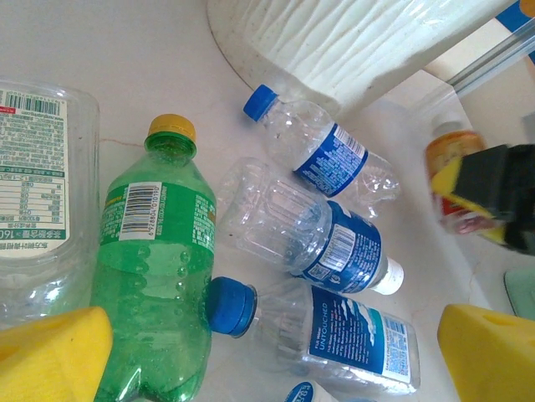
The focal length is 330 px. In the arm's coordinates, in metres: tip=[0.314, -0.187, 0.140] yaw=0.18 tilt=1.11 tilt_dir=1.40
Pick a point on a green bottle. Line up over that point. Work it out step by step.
Green bottle: at (155, 276)
Spot straight below the gripper: (182, 350)
Offset right in the image ≈ -0.018 m
Offset up in the image ≈ 0.030 m
Image right, in the arm's axes = (cos(yaw), sin(yaw)) = (cos(0.18), sin(0.18)) = (0.984, 0.179)
Image up, in the arm's axes = (-sin(yaw), cos(yaw)) = (-0.179, 0.984)
Move = offset right × image right + offset up × image up = -0.018 × (0.984, 0.179) + 0.030 × (-0.179, 0.984) = (-0.023, 0.026) m
New position = tip + move = (0.314, -0.187) + (-0.023, 0.026) = (0.291, -0.161) m
Distance to move = √((-0.023)² + 0.026²) = 0.035 m
Lined up to begin with (within 0.02 m)? 0.035 ≥ 0.02, so no
